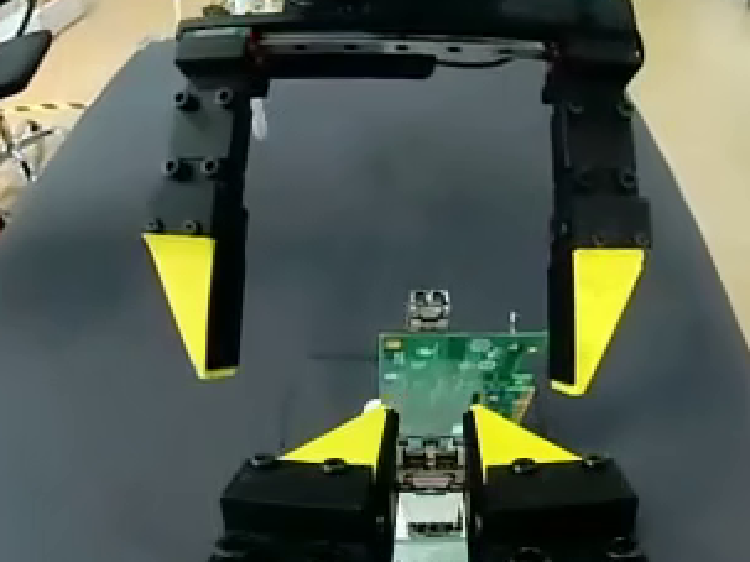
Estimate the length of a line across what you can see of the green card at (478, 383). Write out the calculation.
Physical size ≈ 6.7 cm
Opposite edges: (377, 383), (535, 383)
Size in the image = 535 − 377 = 158 px
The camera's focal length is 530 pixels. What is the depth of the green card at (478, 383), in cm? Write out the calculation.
Distance = focal length × physical size ÷ size in the image = 530 × 6.7 ÷ 158 = 22.5 cm
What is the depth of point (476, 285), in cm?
39.1
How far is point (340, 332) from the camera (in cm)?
35.3
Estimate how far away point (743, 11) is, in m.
3.276
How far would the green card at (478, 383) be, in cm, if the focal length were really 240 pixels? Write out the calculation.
Distance = focal length × physical size ÷ size in the image = 240 × 6.7 ÷ 158 = 10.2 cm
